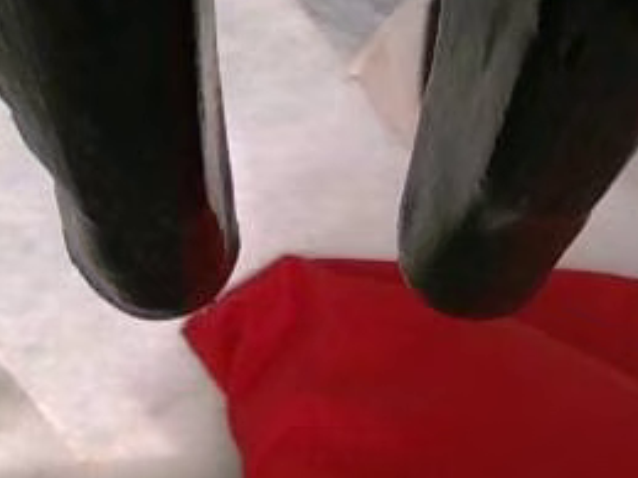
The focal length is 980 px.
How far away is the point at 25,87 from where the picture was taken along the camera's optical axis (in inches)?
2.57

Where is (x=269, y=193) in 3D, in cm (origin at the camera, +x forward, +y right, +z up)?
(64.2, -3.3, 2.8)

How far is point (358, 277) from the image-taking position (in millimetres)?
628

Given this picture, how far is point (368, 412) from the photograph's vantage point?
49.6cm

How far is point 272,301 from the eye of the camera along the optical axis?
61.9cm

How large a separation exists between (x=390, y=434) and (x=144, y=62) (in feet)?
1.383

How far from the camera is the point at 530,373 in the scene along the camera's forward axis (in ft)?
1.507

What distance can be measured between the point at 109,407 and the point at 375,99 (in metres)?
0.268

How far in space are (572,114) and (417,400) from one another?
16.81 inches

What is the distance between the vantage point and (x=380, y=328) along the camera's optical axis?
0.557m

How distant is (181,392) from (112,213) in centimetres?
57.8

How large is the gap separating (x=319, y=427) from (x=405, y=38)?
28.0 cm

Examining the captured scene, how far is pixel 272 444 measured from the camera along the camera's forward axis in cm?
53.5

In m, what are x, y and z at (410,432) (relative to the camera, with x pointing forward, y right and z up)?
(0.461, 0.044, -0.094)

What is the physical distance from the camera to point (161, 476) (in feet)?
2.094

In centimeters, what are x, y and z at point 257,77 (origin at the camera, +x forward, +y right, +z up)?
(63.7, -4.0, 10.2)

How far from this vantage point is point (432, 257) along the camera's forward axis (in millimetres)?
95
